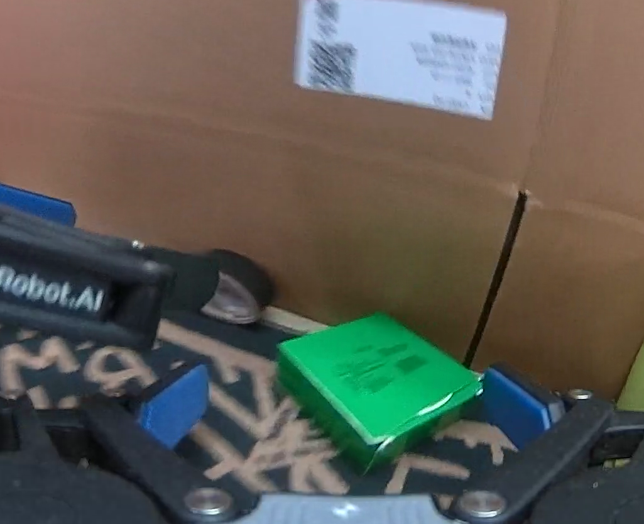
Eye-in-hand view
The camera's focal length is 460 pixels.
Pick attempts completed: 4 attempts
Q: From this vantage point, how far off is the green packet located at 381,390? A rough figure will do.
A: 19 centimeters
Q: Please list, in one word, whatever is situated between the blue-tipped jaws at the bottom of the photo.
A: Box
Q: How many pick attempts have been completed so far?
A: 4 attempts
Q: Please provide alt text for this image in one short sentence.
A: A green box sits between blue-tipped gripper jaws in front of brown cardboard.
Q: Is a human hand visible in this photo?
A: No, none is visible.
